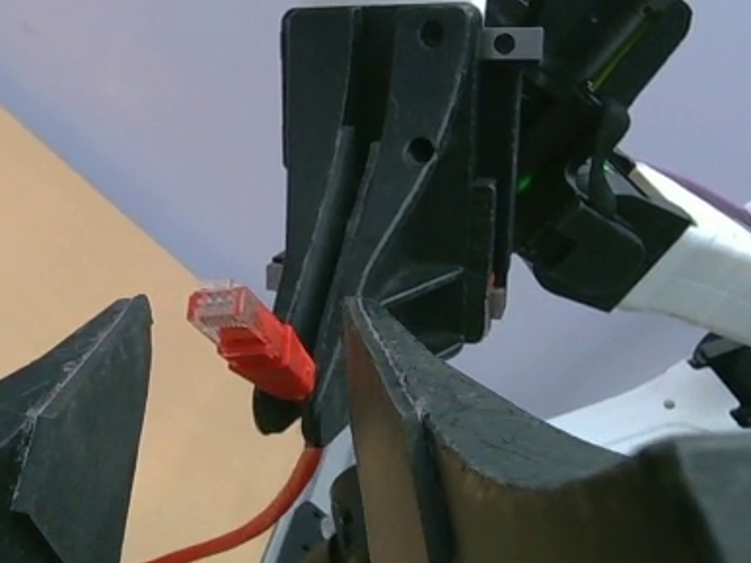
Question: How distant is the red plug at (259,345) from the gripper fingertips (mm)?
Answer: 8mm.

